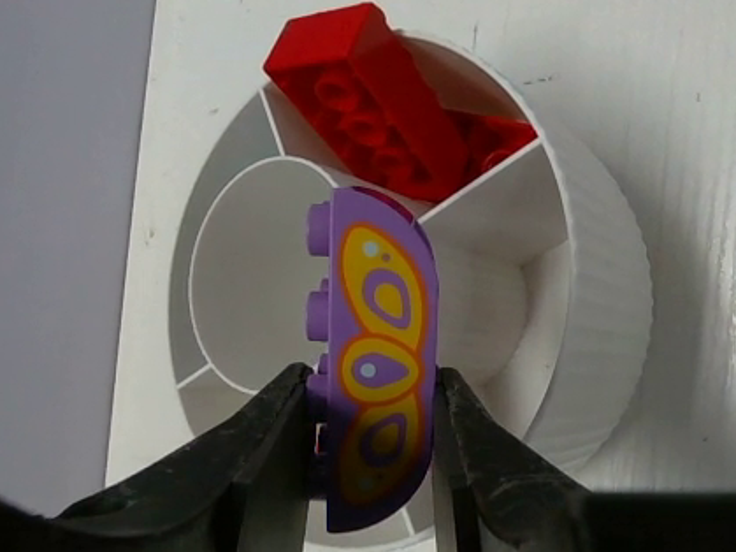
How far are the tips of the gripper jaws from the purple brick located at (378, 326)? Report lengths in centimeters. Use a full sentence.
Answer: The purple brick located at (378, 326) lies roughly 3.2 cm from the fingertips.
